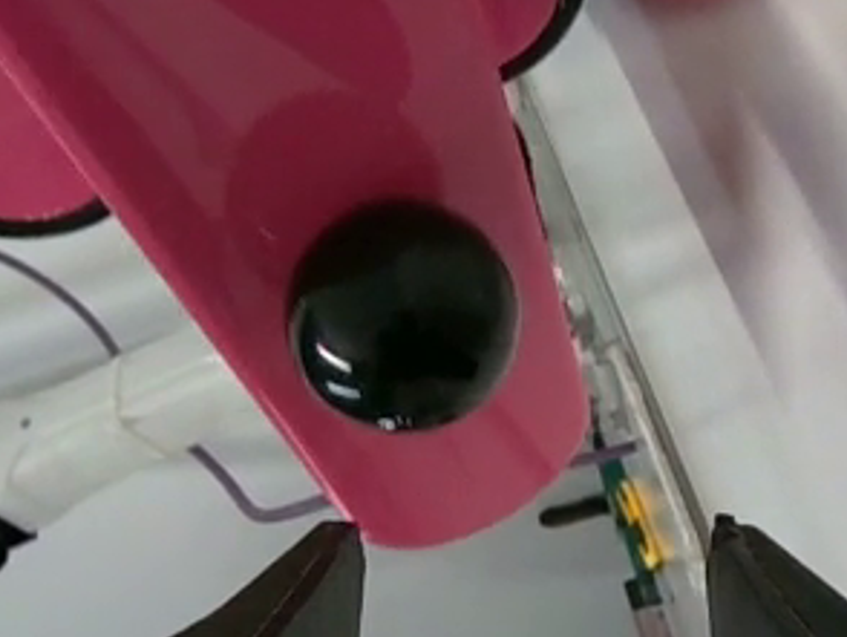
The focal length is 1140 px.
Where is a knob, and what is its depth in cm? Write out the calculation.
Pixel: (399, 318)
Endpoints: (404, 203), (404, 430)
Apparent size = 430 - 203 = 227 px
Real size ≈ 2.8 cm
Distance from the camera = focal length · real size / apparent size = 1140 · 2.8 / 227 = 14.1 cm
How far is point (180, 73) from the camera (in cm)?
12.2
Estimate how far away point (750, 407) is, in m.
0.278
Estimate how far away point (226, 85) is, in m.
0.125
